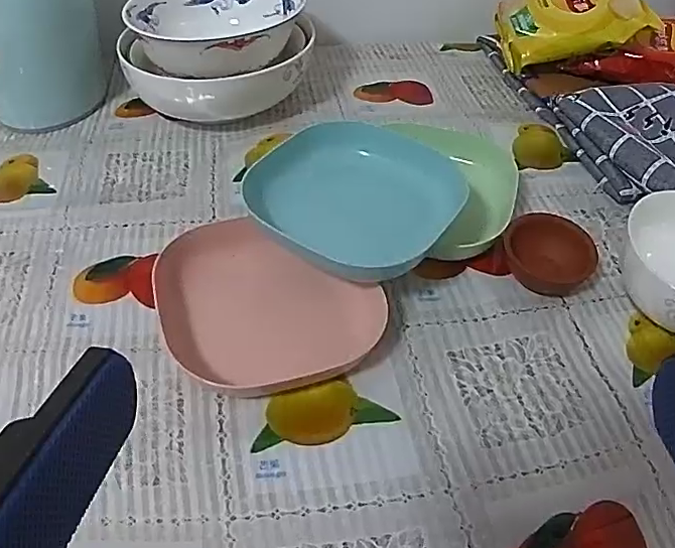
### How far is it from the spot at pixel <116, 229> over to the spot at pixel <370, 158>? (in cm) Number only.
20.7

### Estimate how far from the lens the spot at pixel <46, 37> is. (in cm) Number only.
49.8

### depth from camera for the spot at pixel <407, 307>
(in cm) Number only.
42.5

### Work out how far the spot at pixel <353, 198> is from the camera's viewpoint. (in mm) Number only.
445

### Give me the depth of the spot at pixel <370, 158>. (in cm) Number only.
46.7

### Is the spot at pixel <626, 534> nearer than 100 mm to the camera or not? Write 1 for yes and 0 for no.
0

